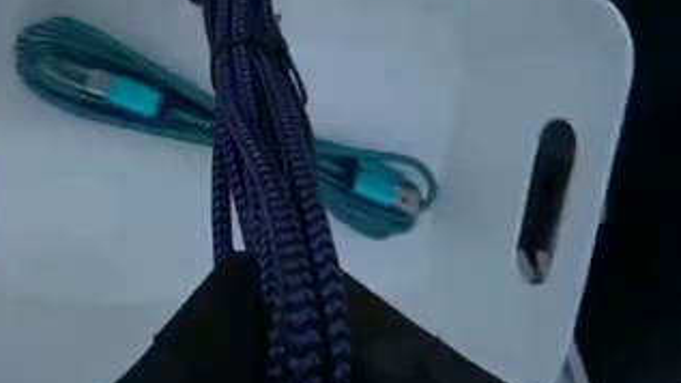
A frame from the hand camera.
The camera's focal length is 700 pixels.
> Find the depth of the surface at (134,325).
The depth is 0.262 metres.
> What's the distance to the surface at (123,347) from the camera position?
The surface at (123,347) sits about 0.246 metres away.
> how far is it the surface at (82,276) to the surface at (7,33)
~0.096 metres
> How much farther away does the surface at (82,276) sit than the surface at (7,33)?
0.034 metres farther.
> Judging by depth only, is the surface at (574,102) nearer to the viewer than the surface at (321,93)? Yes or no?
yes
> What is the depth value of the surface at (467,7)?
Its depth is about 0.256 metres.
